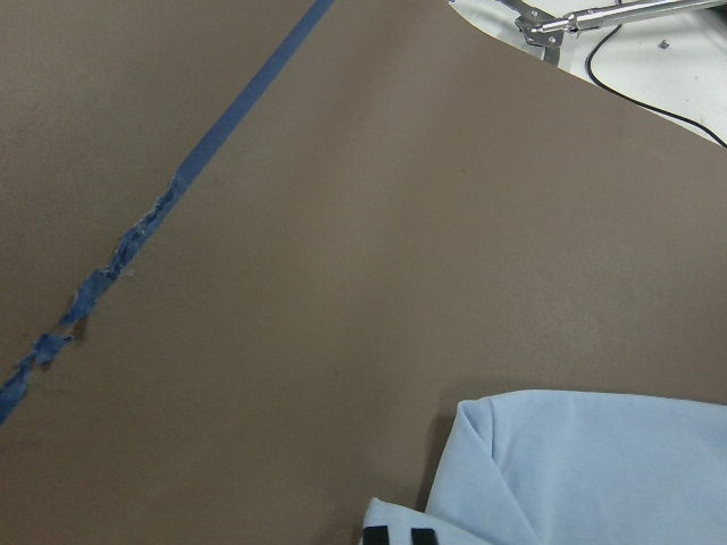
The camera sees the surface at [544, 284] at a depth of 267 mm.
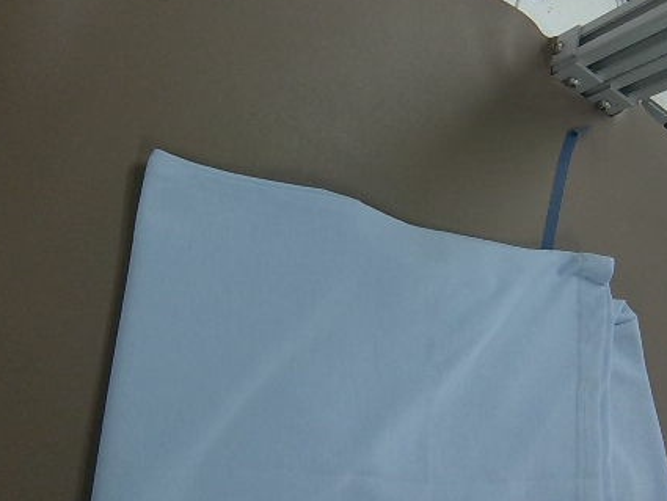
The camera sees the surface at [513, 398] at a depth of 433 mm.
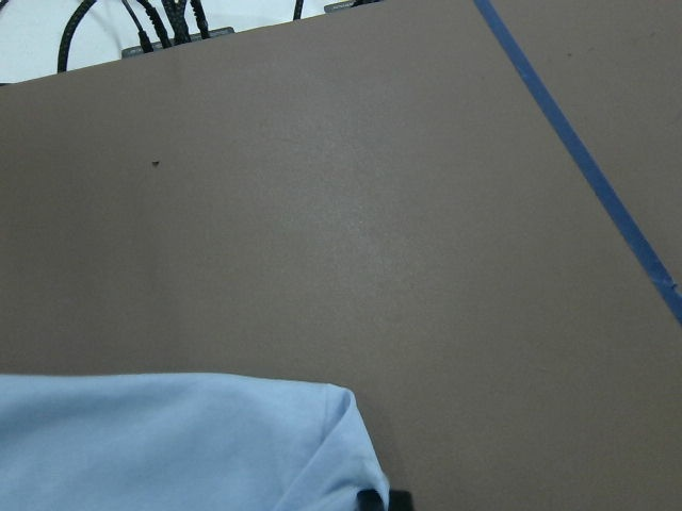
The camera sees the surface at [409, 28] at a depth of 306 mm.
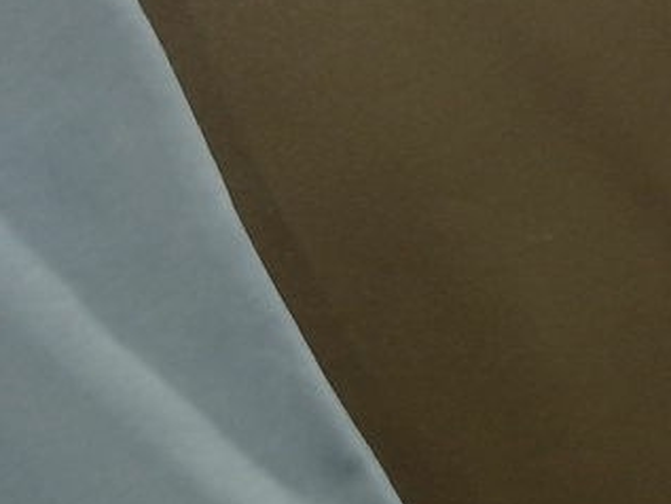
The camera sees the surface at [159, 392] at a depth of 172 mm.
